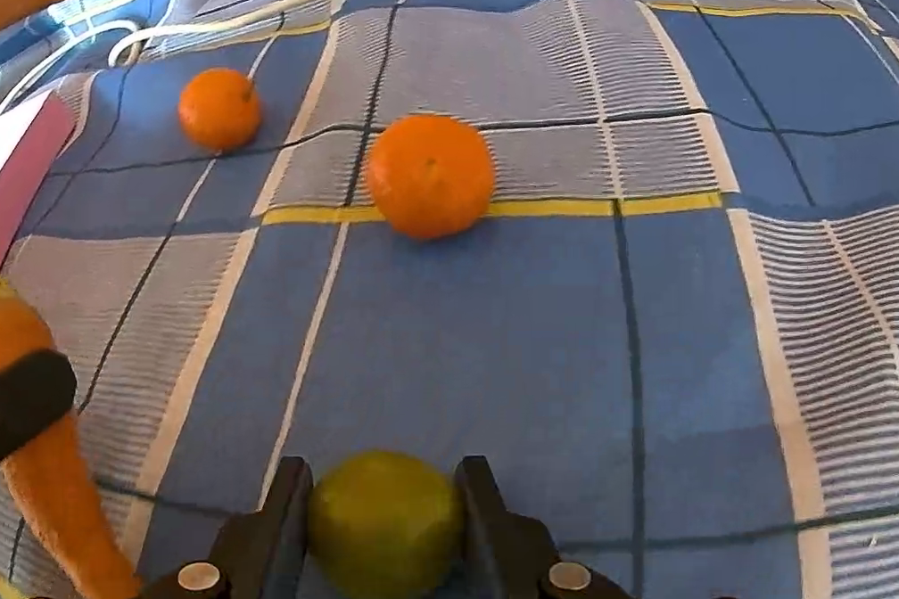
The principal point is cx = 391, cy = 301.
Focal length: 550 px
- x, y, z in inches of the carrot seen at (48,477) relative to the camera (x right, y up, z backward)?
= (-3.2, -1.4, -4.4)
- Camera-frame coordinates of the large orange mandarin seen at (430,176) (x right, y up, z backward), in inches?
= (0.5, 1.7, -5.9)
